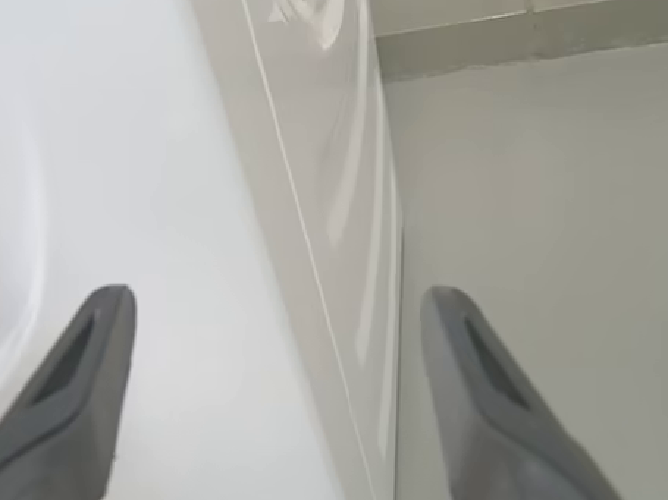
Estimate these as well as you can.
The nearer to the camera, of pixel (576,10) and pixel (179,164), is pixel (179,164).
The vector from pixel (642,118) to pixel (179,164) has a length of 72 cm.
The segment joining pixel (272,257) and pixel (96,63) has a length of 9 cm.
